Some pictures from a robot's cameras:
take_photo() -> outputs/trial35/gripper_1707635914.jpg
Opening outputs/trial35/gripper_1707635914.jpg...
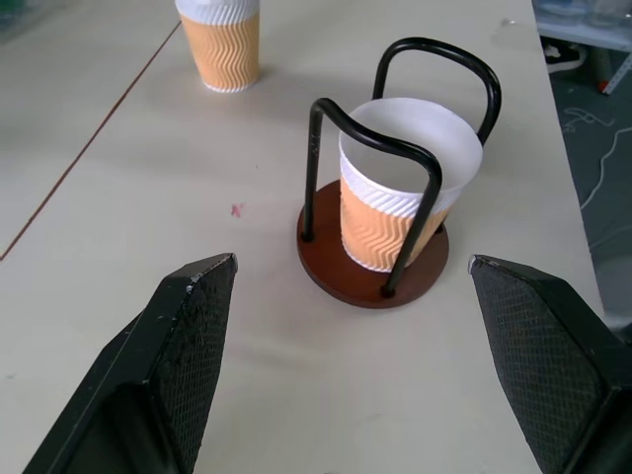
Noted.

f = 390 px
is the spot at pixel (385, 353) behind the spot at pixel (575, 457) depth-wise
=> Yep
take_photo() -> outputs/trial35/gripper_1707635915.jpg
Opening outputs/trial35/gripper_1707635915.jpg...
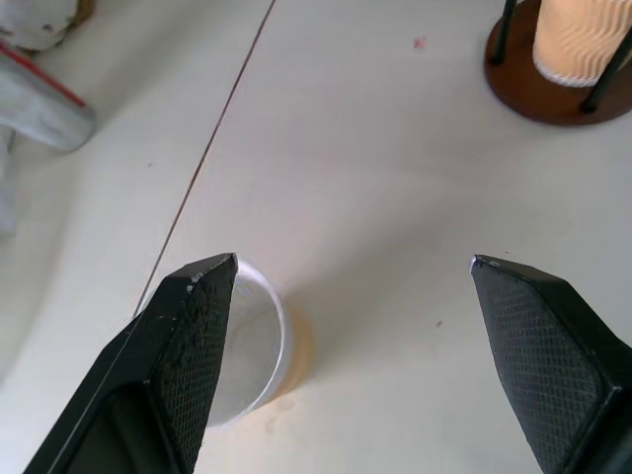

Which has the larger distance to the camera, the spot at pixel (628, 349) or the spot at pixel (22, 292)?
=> The spot at pixel (22, 292)
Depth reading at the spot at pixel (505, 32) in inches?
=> 9.2 inches
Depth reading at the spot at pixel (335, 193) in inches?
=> 10.3 inches
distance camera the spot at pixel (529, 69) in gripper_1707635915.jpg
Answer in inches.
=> 9.7 inches
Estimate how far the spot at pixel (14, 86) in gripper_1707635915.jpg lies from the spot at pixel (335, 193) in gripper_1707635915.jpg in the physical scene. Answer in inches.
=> 8.7 inches
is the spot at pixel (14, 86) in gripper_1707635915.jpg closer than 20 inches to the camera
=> Yep
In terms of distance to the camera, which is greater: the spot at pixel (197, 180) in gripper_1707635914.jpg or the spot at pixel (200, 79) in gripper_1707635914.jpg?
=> The spot at pixel (200, 79) in gripper_1707635914.jpg
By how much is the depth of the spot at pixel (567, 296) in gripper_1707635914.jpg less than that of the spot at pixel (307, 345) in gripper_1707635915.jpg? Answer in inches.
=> 6.4 inches
